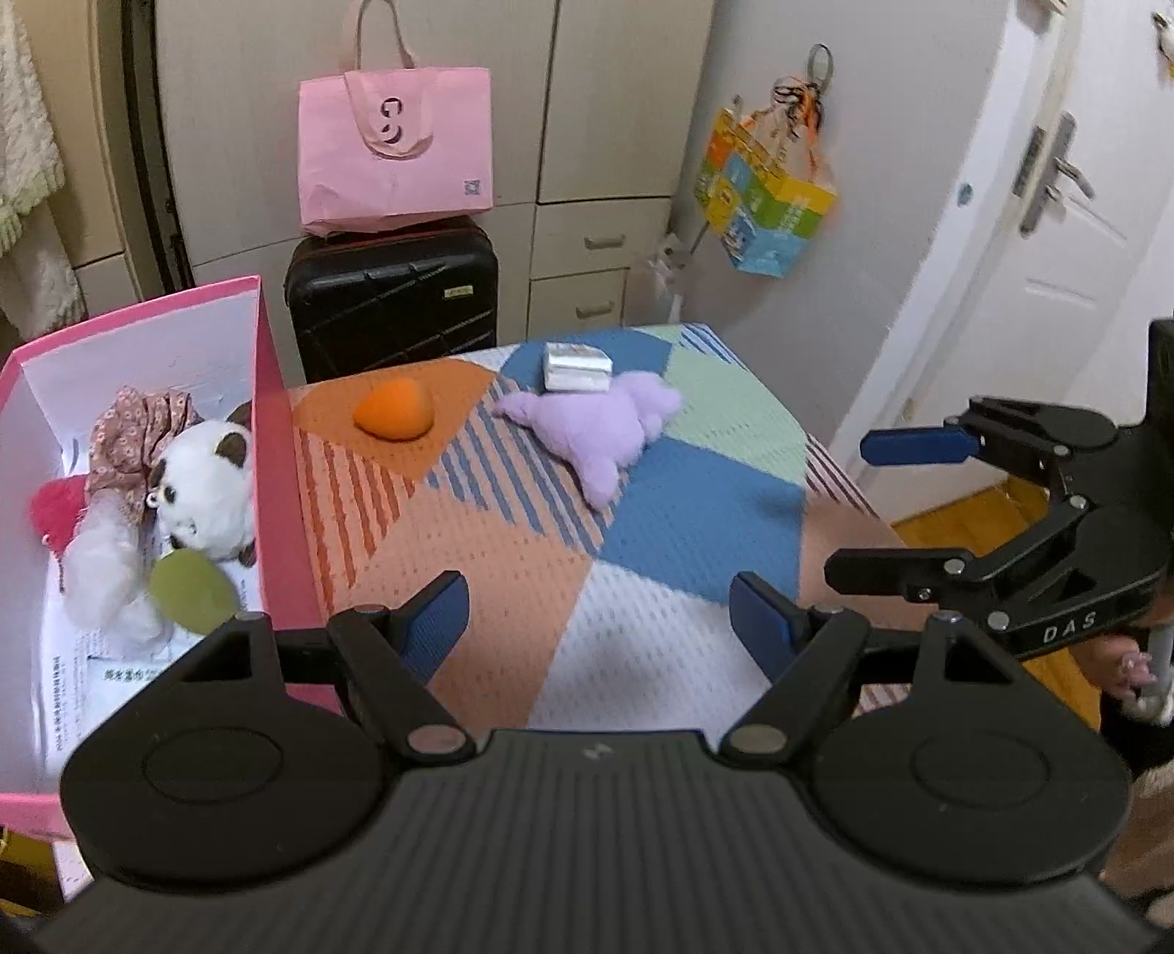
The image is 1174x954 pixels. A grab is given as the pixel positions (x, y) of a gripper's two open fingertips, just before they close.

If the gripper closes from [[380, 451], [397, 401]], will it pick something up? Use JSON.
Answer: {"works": true}

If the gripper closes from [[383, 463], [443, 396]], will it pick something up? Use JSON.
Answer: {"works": true}

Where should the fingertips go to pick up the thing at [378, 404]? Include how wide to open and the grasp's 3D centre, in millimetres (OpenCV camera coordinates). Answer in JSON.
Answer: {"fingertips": [[351, 405], [438, 443]], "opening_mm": 75, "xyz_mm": [-135, -21, 353]}

